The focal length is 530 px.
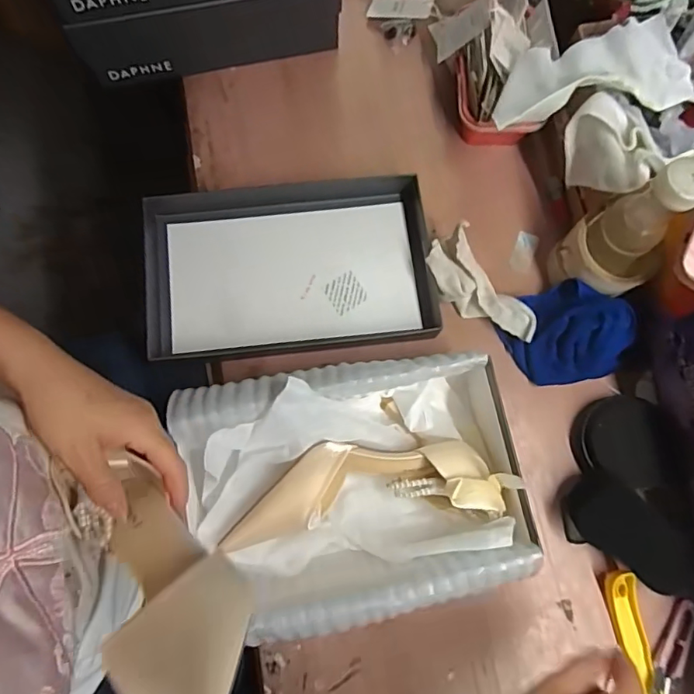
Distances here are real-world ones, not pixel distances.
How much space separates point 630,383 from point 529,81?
0.329m

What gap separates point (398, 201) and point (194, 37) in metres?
0.297

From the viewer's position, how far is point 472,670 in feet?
1.683

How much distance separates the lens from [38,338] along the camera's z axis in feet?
1.199

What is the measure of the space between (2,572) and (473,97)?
1.926ft

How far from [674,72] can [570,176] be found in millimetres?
127

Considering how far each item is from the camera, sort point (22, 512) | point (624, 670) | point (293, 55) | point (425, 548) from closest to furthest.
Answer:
point (22, 512) → point (624, 670) → point (425, 548) → point (293, 55)

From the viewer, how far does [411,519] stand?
0.504 metres

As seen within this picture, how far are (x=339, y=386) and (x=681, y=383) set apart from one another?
346mm

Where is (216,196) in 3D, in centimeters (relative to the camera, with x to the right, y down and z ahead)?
(-14.3, -16.6, 57.9)

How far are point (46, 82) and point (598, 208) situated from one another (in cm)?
144.6

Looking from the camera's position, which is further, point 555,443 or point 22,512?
point 555,443

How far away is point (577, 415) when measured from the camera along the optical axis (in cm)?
56.1

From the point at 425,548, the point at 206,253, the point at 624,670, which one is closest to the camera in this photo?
the point at 624,670

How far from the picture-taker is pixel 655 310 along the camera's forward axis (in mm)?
521

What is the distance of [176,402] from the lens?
0.473m

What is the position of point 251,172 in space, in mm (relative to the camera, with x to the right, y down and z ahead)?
(-112, -205, 618)

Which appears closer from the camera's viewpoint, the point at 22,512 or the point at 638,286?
the point at 22,512

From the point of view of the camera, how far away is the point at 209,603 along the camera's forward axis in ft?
0.875

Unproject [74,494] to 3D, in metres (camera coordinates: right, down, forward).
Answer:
(-0.194, 0.105, 0.376)

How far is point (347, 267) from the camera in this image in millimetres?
597

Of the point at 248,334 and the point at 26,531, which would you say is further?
the point at 248,334

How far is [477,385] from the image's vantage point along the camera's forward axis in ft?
1.744
